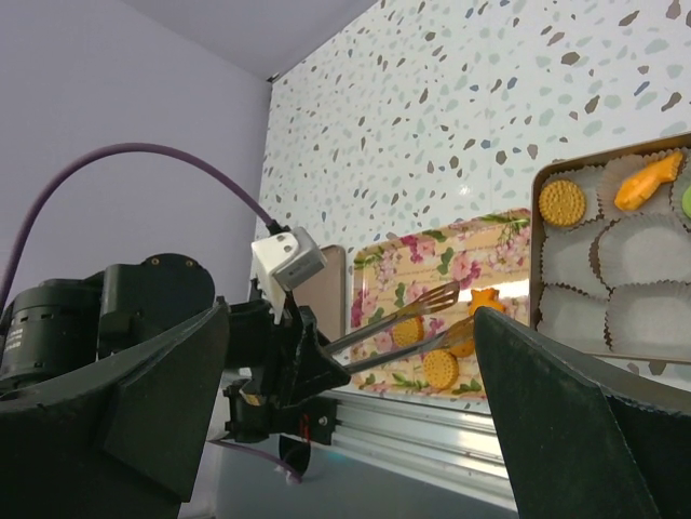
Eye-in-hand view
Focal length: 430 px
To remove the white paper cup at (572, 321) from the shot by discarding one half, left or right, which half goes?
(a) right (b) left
(a) right
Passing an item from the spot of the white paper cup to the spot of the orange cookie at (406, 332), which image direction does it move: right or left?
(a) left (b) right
(a) left
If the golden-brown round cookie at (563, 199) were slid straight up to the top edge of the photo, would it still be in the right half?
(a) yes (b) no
(a) yes
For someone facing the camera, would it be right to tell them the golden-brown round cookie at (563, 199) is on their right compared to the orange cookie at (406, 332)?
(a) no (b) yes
(a) no
